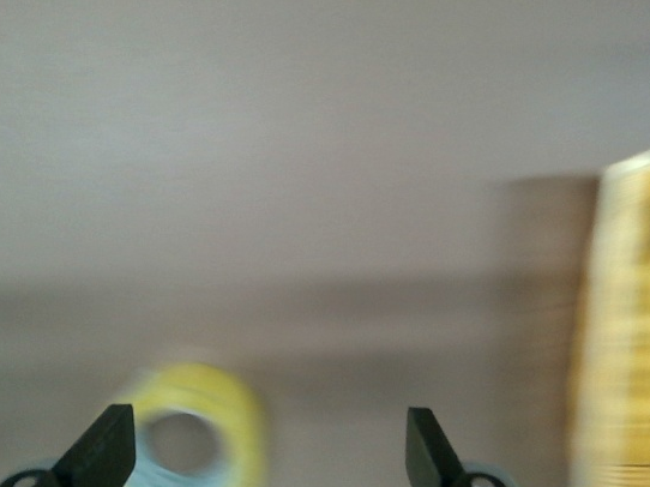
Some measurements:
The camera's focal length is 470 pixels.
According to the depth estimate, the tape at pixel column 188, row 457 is 0.35 m from the camera.
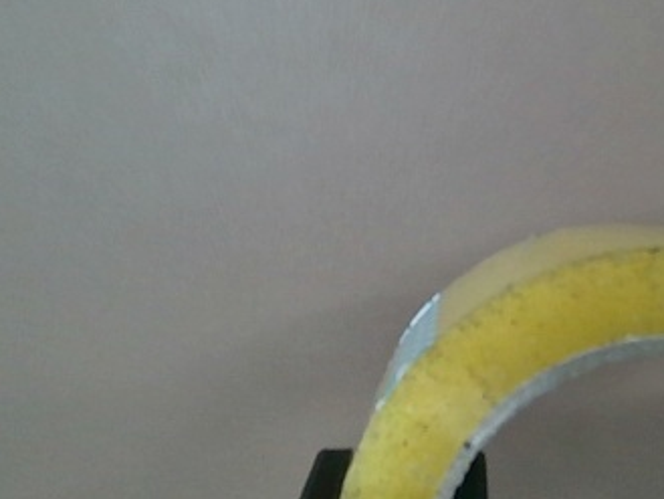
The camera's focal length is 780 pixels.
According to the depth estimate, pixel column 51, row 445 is 0.31 m from the camera.
